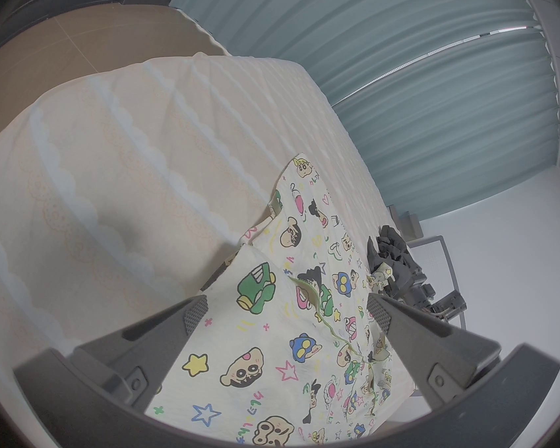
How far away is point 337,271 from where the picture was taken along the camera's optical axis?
0.31 m

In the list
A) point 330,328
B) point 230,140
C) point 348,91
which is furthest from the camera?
point 348,91

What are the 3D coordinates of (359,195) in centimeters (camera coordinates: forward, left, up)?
(63.2, -31.6, 11.0)

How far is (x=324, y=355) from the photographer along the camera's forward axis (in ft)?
0.69

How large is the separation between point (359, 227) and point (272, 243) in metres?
0.39

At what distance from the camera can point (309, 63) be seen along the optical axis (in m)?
0.89

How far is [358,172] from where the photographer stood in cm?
78.2

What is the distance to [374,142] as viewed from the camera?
1215 millimetres

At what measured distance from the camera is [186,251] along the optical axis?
0.14 m

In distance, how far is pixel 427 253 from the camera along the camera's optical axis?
1.40 m

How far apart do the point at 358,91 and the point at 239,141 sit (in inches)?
50.26

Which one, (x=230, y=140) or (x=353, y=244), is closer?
(x=230, y=140)

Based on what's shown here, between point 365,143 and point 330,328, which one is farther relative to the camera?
point 365,143

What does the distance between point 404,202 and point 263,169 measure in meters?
1.95

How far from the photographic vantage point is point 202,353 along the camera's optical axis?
0.11 meters

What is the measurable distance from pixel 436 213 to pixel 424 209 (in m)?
0.19

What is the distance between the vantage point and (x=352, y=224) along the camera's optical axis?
0.45 meters

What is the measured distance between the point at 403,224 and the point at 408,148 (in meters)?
0.95

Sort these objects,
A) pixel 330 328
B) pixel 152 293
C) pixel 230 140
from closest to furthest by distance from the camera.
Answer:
pixel 152 293 → pixel 230 140 → pixel 330 328

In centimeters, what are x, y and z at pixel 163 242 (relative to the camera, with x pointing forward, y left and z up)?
(12.3, 9.4, -1.6)

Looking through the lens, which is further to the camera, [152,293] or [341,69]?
[341,69]

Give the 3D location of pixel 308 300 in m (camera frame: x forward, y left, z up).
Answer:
(0.206, -0.035, -0.097)

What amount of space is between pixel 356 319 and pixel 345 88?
1378mm
